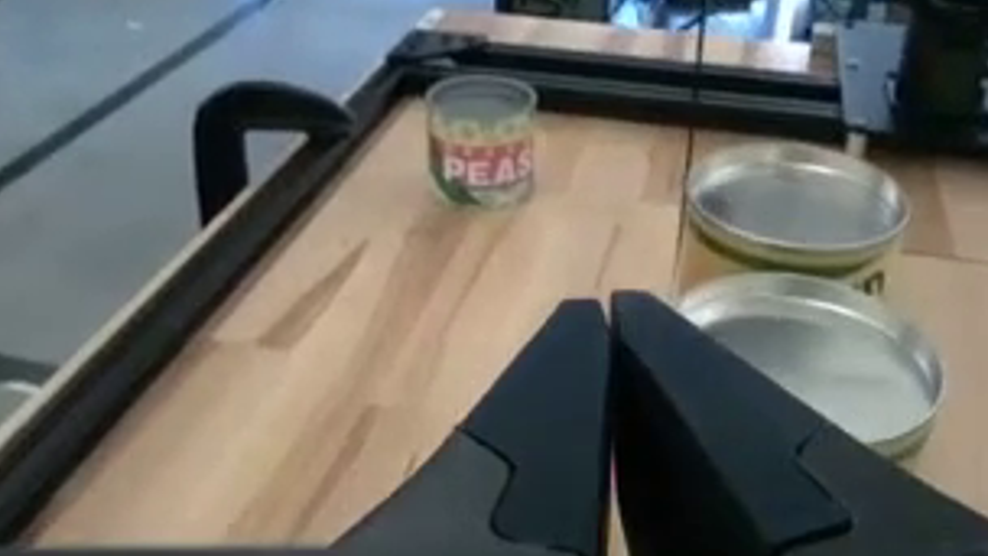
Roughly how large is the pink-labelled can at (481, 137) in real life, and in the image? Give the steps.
Real size ~ 7.9 cm
Edge pixels: (481, 76), (481, 206)
Size in pixels = 206 - 76 = 130 px
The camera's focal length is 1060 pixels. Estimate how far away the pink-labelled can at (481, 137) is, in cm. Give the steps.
Depth = focal length * real size / size in pixels = 1060 * 7.9 / 130 = 64.4 cm
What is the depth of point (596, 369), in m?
0.087
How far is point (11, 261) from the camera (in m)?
2.110
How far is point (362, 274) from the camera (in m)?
0.547
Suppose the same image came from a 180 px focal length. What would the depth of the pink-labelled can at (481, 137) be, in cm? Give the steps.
Depth = focal length * real size / size in pixels = 180 * 7.9 / 130 = 10.9 cm
